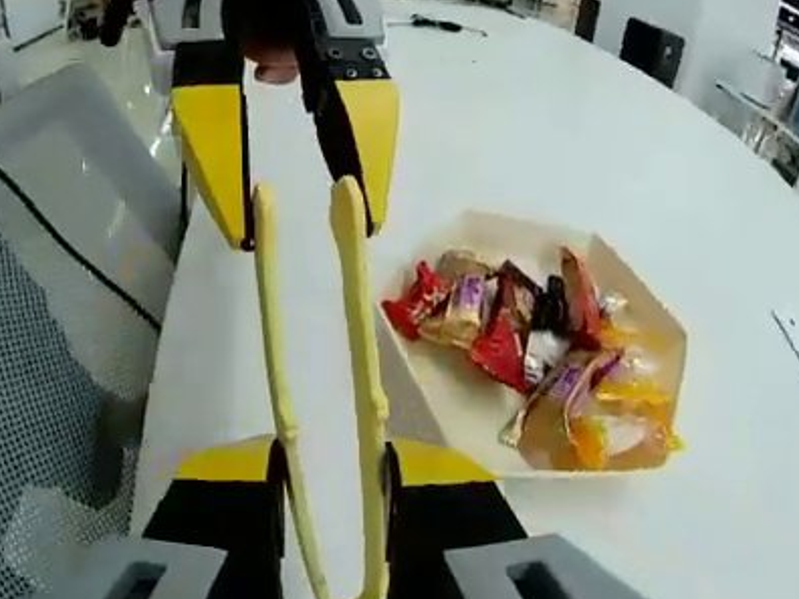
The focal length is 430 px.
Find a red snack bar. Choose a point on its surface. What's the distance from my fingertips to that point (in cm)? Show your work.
Where the fingertips would meet: at (372, 431), depth ≈ 12.8 cm
Red snack bar: at (426, 295), depth ≈ 24.1 cm
Forward = object depth − fingertip depth = 24.1 − 12.8 = 11.3 cm
Right of the fingertips ≈ 4.0 cm
Down from the fingertips ≈ -3.3 cm
Total distance = √(forward² + right² + down²) = √(11.3² + 4.0² + (-3.3)²) = 12.4 cm
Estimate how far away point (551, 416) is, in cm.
19.0
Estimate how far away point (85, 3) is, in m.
4.159
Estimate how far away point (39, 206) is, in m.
0.228
